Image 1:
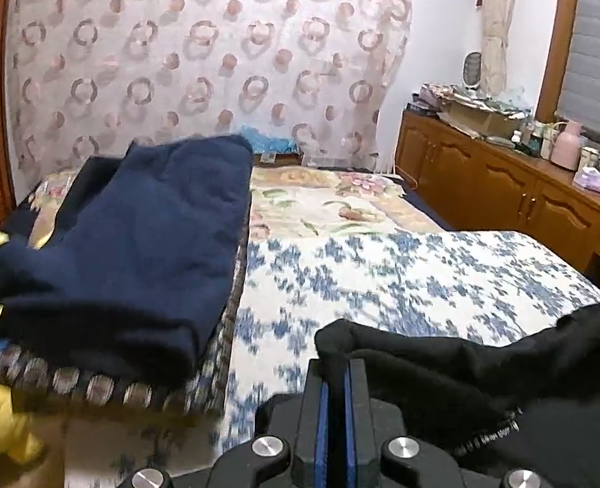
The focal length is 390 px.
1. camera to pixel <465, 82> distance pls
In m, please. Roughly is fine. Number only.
2.2
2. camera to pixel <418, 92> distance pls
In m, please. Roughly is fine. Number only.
2.2
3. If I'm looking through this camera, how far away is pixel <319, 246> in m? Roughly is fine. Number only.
0.5
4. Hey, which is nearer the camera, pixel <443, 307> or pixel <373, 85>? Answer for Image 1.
pixel <443, 307>
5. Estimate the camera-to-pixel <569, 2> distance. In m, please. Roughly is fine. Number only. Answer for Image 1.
1.4
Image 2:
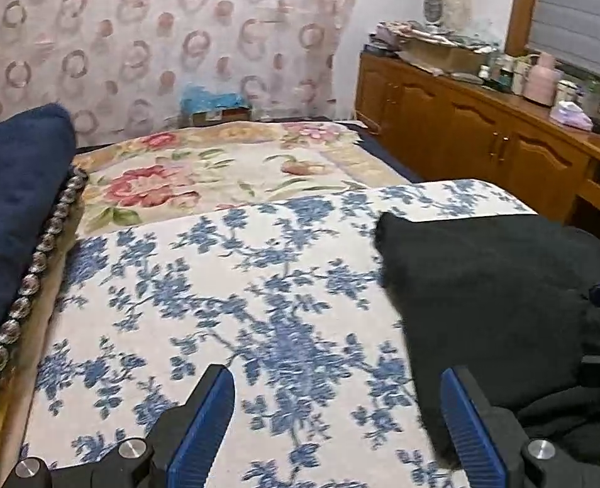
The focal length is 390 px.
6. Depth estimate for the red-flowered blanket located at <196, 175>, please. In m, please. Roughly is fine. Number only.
1.0
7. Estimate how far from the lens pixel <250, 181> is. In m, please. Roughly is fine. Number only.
1.0
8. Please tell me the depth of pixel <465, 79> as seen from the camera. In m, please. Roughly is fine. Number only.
1.4
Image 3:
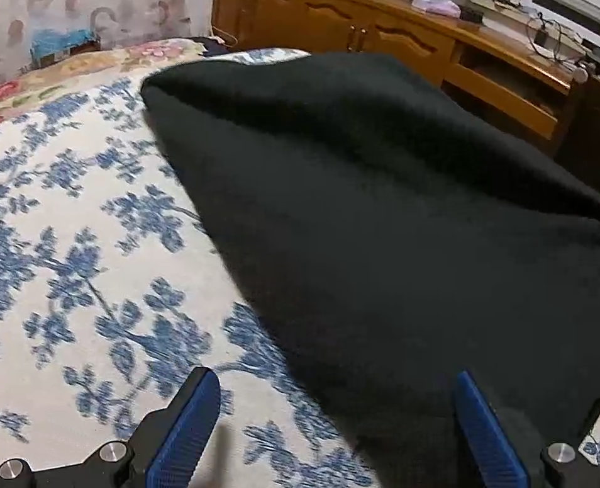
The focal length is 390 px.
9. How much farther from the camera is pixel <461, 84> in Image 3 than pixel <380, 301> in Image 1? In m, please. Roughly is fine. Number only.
0.6
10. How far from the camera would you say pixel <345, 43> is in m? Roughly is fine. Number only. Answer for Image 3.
1.3
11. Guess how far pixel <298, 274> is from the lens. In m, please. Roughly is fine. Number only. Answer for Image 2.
0.3
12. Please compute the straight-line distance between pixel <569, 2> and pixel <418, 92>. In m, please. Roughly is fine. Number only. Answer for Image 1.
1.1
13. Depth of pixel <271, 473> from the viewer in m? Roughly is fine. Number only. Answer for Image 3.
0.1
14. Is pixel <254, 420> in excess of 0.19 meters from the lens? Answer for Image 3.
No
